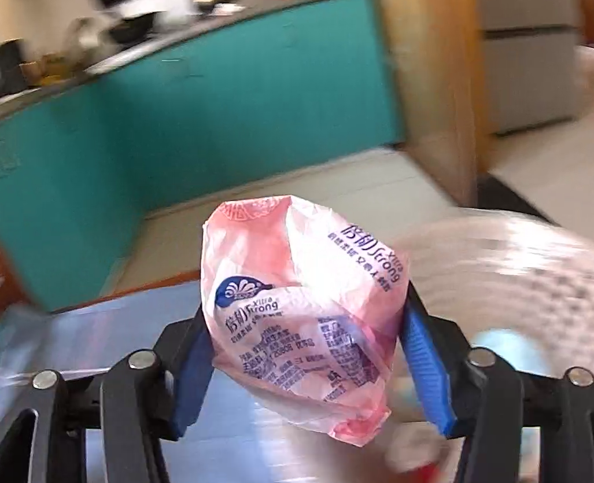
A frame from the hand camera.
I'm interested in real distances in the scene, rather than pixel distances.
how far is it point column 520, row 103 to point column 225, row 56
52.3in

Range to point column 162, row 312?
14.9in

What's the z-distance of point column 520, row 103 from the camera?
51.3in

From where this photo was taken, how far away is point column 148, row 390?
2.8in

